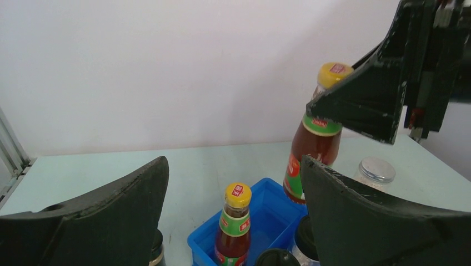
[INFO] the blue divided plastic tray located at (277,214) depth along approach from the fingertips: 10 cm
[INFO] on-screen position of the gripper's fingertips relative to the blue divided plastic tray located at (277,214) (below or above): above
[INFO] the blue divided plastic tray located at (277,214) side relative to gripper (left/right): right
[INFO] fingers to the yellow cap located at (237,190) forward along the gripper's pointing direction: 5 cm
